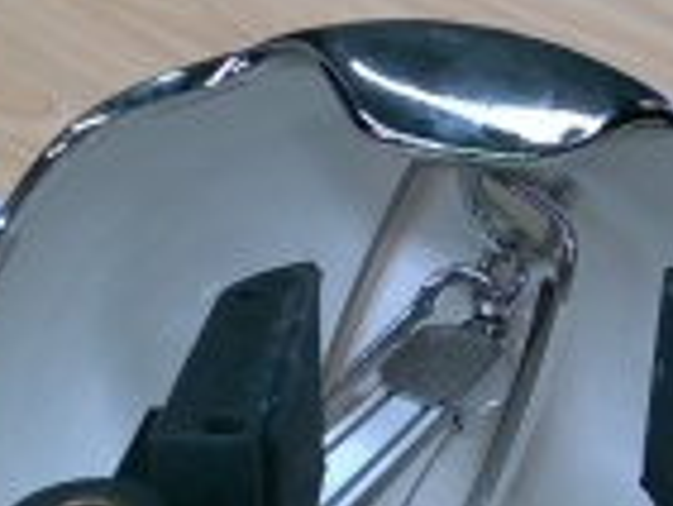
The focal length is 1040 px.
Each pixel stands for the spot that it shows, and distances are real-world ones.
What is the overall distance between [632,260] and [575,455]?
0.132 feet

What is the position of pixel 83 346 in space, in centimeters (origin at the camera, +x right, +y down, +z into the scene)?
(-4.2, 1.6, 17.6)

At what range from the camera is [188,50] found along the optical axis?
33.7cm

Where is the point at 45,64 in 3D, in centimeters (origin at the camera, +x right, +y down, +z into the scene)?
(-9.0, -5.8, 33.5)

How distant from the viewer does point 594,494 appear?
187 mm

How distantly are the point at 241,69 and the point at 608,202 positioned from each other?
6.3cm

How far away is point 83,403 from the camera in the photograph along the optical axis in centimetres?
17.7

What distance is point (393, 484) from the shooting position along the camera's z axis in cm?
15.1

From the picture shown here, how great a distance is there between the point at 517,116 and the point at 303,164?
0.195ft

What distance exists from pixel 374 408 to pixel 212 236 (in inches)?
1.89

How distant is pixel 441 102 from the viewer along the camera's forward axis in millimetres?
135

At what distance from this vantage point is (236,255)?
0.628ft

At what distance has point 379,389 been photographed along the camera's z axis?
161 millimetres

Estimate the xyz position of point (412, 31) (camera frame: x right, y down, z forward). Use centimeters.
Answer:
(1.1, -3.0, 14.3)

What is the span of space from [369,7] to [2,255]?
21.5 cm

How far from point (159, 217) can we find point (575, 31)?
203 millimetres

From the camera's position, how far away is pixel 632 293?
17.5 centimetres

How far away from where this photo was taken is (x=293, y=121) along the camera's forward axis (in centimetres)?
17.4
